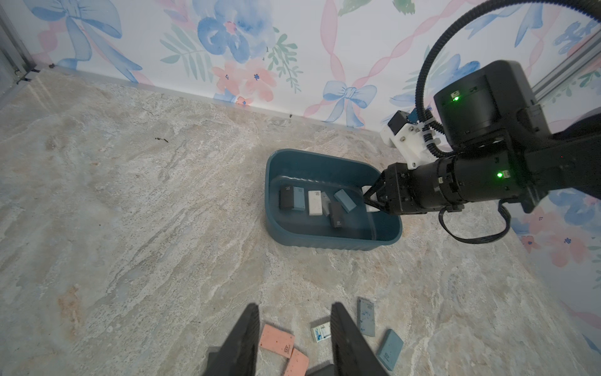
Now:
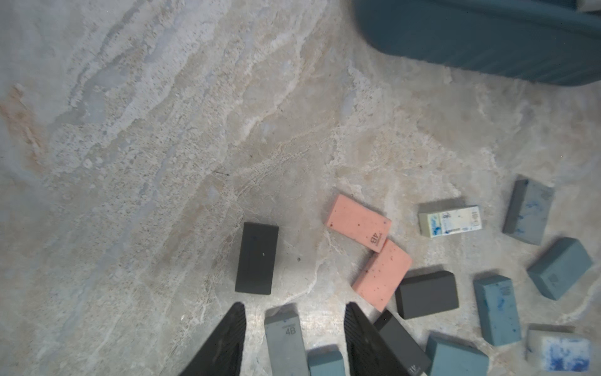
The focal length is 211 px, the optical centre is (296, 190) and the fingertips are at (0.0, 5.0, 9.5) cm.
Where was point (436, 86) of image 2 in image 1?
[309, 256]
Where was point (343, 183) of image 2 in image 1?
[267, 316]
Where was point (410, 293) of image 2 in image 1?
out of view
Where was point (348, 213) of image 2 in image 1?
[270, 335]
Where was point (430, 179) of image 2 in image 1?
[314, 306]
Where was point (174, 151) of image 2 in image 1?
[168, 312]
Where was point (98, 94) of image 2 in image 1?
[125, 283]
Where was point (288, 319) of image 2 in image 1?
out of view
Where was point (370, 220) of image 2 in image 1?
[283, 337]
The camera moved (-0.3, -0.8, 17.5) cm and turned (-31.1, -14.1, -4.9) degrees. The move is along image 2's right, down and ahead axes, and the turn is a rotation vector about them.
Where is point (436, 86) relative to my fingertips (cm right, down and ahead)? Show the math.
In image 1: (309, 256)
Lens distortion: small
Without the rotation = (309, 256) rotated by (31.1, 14.1, 4.9) degrees = (363, 142)
Disparity in x = 363 − 436 = -73 px
Pixels from centre = 363 − 296 = 67 px
Depth = (focal length × move right − pixels from centre × move ahead) ÷ disparity = (211 × (-0.3) − 67 × 17.5) ÷ (-73) = (-63.3 − 1172.5) ÷ (-73) = -1235.8 ÷ (-73) = 16.9 cm
Right of the camera ≈ 11.3 cm
Down from the camera ≈ -7.8 cm
From the fingertips = (right, down, depth) − fingertips = (11.3, -7.8, 16.9) − (0.0, 5.0, 9.5) = (11.3, -12.8, 7.4) cm
Is that point where the fingertips would close? no
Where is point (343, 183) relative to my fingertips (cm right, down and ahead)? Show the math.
In image 1: (267, 316)
Lens distortion: small
Without the rotation = (267, 316) rotated by (31.1, 14.1, 4.9) degrees = (316, 188)
Disparity in x = 316 − 343 = -27 px
Pixels from centre = 316 − 296 = 20 px
Depth = (focal length × move right − pixels from centre × move ahead) ÷ disparity = (211 × (-0.3) − 20 × 17.5) ÷ (-27) = (-63.3 − 350) ÷ (-27) = -413.3 ÷ (-27) = 15.3 cm
Right of the camera = (x − centre x) × depth ÷ focal length = (343 − 296) × 15.3 ÷ 211 = 3.4 cm
Down from the camera = (y − centre y) × depth ÷ focal length = (183 − 190) × 15.3 ÷ 211 = -0.5 cm
From the fingertips = (right, down, depth) − fingertips = (3.4, -0.5, 15.3) − (0.0, 5.0, 9.5) = (3.4, -5.5, 5.8) cm
Is that point where the fingertips would close? no
